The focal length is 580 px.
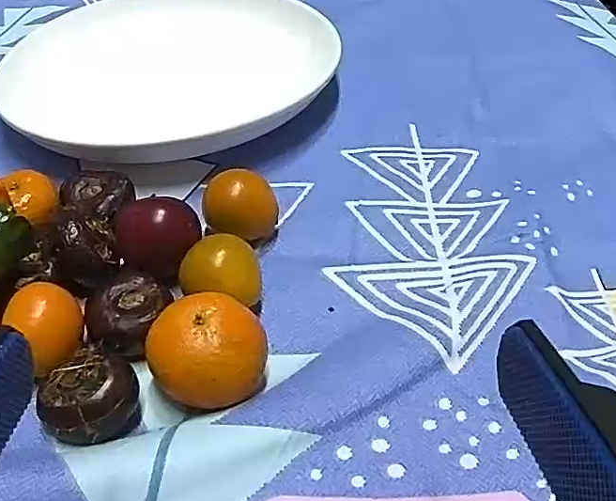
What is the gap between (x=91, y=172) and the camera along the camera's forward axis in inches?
12.02

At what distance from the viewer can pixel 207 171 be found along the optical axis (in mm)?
342

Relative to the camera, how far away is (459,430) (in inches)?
8.41

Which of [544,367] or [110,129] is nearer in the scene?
[544,367]

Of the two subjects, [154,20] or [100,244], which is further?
[154,20]

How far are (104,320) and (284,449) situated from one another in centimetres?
9.3

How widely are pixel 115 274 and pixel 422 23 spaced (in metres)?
0.38

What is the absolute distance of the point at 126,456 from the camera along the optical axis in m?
0.19

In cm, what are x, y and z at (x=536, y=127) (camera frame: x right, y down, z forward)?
(15.9, -8.0, 37.1)

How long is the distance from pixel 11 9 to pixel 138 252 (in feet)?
1.58

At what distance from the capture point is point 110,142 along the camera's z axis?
301 millimetres

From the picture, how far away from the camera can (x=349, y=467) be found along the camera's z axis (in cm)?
20.2

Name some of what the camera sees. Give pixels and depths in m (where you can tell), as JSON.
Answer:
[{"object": "dark water chestnut", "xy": [89, 391]}, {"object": "large mandarin", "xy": [207, 351], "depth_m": 0.207}]

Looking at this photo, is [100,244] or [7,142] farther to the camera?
[7,142]

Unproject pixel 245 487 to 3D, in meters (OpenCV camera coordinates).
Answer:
(-0.021, 0.085, 0.193)

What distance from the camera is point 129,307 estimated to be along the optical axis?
0.24m

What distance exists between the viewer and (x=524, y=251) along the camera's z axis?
0.29m

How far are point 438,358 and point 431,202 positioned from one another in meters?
0.11
